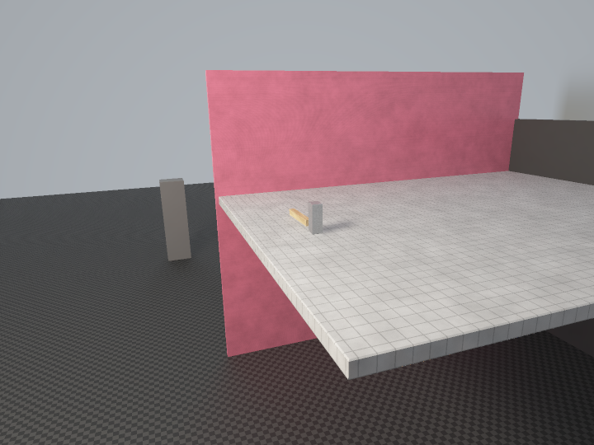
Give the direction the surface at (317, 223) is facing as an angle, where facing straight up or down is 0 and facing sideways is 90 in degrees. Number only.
90
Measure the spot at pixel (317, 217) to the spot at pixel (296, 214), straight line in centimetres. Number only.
14.5
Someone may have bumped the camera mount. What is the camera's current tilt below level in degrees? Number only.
16
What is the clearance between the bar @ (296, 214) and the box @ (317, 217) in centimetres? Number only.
3.6
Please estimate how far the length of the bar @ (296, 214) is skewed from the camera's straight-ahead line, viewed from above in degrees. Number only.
20
